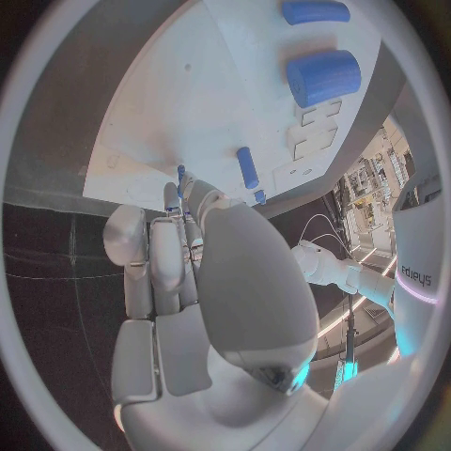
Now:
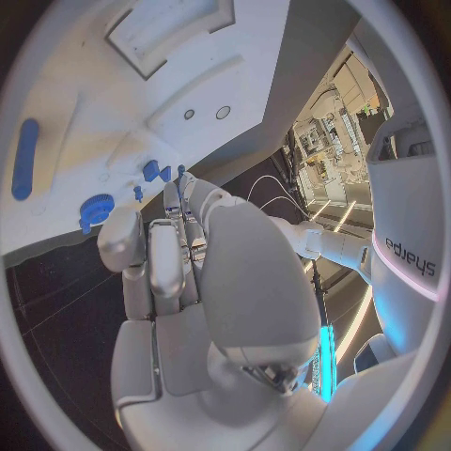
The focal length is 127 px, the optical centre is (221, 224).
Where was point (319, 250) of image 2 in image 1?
[357, 286]
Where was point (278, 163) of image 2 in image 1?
[328, 203]
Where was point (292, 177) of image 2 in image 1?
[340, 217]
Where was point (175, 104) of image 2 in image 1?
[289, 165]
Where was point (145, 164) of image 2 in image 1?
[256, 190]
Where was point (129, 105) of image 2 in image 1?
[273, 160]
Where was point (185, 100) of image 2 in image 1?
[294, 163]
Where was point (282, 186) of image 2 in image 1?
[331, 224]
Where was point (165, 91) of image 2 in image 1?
[289, 159]
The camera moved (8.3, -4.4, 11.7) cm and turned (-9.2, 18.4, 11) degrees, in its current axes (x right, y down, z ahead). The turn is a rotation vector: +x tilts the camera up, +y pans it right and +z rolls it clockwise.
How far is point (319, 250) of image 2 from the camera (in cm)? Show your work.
Match in image 1: (357, 286)
Lens distortion: too large to triangulate
Depth by eye ≈ 38.2 cm
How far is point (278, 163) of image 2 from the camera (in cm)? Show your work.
Match in image 1: (328, 203)
Lens distortion: too large to triangulate
Depth by eye ≈ 63.6 cm
